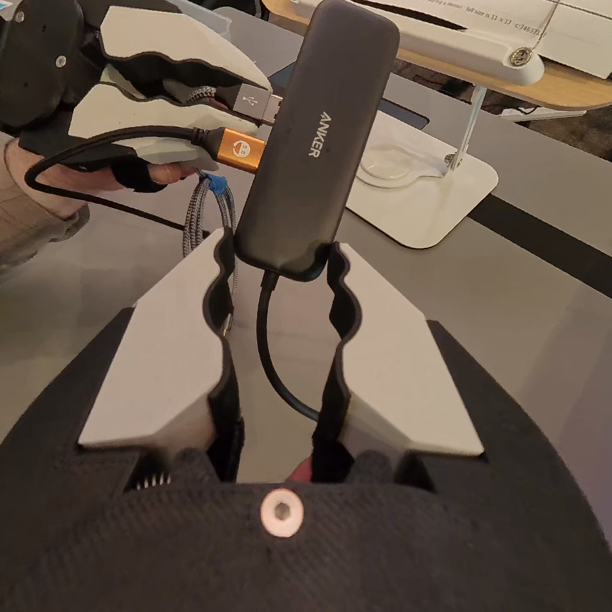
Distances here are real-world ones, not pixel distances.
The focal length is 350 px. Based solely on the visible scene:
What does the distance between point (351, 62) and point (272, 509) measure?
160mm

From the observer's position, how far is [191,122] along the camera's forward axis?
0.460 ft

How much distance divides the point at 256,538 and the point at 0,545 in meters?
0.04

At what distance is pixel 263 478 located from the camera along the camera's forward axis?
277 mm

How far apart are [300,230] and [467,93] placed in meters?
2.00

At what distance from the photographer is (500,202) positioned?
15.77 inches

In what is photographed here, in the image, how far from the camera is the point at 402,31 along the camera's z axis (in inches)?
9.78

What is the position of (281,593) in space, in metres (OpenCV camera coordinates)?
(-0.003, 0.034, 0.046)

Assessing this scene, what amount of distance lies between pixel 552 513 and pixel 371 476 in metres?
0.03

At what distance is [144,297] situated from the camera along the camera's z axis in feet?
0.31

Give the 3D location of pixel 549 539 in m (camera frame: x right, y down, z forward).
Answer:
(0.035, 0.033, 0.057)

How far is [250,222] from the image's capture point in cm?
13.9

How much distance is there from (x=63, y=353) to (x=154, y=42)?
0.944ft

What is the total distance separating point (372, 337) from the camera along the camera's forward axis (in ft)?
0.29

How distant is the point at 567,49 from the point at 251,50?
20.28 inches

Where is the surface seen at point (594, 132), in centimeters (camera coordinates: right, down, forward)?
(123.3, -75.7, 153.7)

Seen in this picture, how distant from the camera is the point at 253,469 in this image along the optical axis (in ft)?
0.92

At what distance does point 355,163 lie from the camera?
0.14 metres
